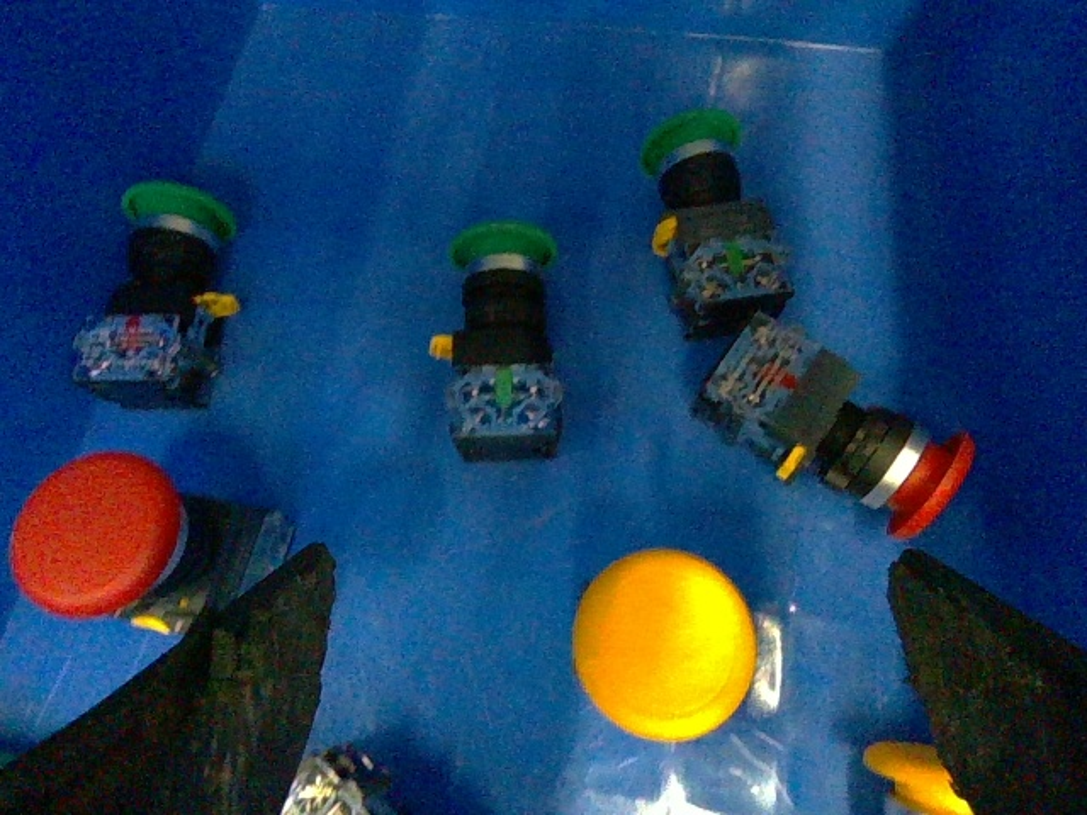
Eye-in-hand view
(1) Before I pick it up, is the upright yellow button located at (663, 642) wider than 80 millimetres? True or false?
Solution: false
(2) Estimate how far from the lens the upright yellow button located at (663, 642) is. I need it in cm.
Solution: about 14.3 centimetres
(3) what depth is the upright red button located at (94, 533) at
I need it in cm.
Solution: about 15.7 centimetres
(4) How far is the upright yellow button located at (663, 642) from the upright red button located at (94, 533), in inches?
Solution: about 5.2 inches
